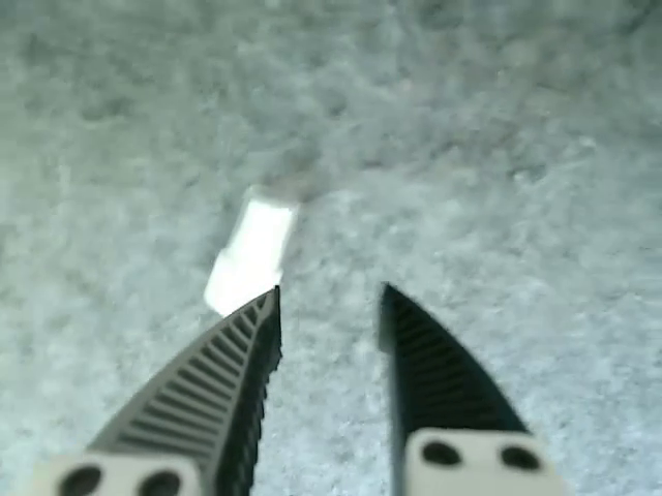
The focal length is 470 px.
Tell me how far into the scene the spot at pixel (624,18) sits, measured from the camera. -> 6.0 in
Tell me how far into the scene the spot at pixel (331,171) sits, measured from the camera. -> 6.4 in
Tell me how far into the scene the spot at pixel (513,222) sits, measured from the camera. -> 7.2 in
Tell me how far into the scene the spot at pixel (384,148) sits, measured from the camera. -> 6.3 in
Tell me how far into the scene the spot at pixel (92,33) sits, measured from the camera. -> 5.3 in
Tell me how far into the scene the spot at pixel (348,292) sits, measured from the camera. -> 7.2 in
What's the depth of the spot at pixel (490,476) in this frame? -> 2.7 in
